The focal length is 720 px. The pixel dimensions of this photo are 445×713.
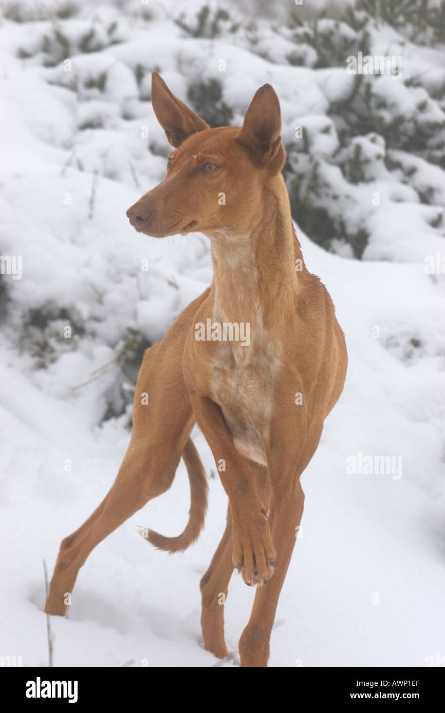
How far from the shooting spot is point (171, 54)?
29.5ft

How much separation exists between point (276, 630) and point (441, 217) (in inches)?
212

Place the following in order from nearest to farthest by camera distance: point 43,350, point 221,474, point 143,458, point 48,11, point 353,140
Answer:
point 221,474
point 143,458
point 43,350
point 353,140
point 48,11

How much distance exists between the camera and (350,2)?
11547 mm

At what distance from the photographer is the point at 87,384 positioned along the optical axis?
6.25 m

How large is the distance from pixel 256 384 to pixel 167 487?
3.36ft

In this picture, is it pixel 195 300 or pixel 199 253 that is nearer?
pixel 195 300

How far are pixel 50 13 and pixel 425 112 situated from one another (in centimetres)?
546

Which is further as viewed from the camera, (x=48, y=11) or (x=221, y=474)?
(x=48, y=11)

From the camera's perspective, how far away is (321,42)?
990 cm

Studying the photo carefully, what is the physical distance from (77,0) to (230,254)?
970 centimetres

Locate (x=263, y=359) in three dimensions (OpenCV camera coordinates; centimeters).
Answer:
(17, 1, 294)

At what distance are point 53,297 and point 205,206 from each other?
3983 mm

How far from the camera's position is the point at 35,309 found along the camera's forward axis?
6.36 m

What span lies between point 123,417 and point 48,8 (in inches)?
289

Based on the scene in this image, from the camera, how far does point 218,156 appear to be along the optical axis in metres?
2.75

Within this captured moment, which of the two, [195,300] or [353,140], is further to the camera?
[353,140]

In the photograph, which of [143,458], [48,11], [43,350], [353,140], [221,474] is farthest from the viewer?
[48,11]

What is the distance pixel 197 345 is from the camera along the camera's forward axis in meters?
3.08

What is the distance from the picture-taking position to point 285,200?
298 cm

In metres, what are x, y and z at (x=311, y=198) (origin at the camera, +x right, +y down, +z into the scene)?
(1.00, -1.78, 8.07)

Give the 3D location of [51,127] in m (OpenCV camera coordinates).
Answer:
(-1.97, -2.63, 8.27)

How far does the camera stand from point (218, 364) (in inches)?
119
